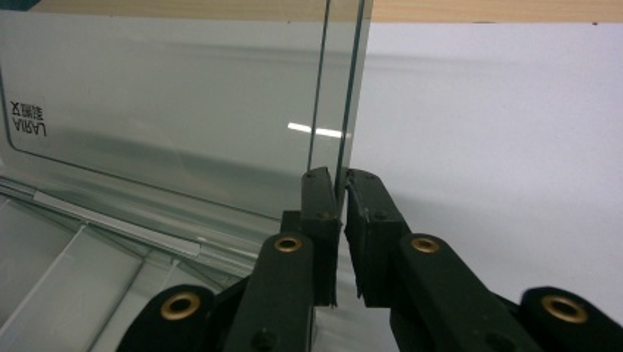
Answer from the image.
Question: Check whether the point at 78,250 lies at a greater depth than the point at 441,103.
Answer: No

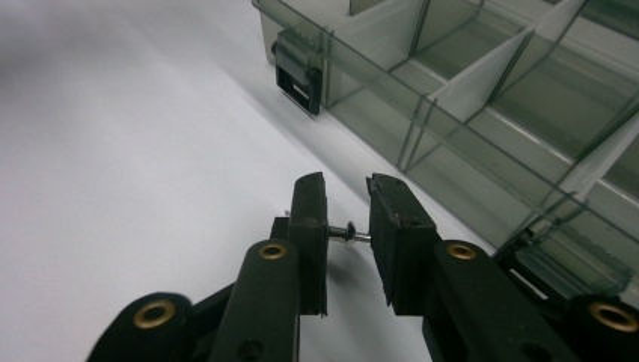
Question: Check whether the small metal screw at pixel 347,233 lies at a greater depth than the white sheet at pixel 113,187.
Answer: No

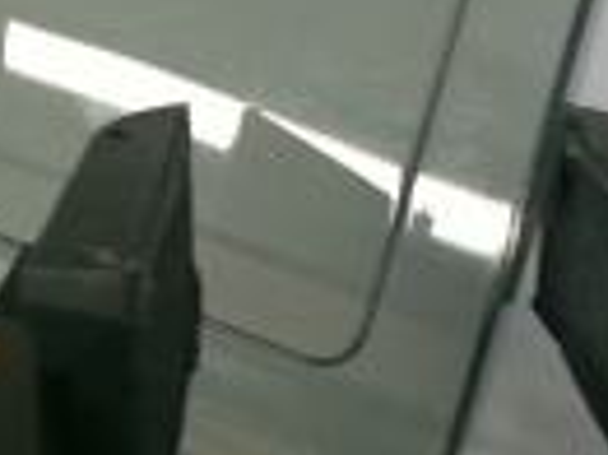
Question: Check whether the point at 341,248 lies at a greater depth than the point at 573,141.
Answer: Yes

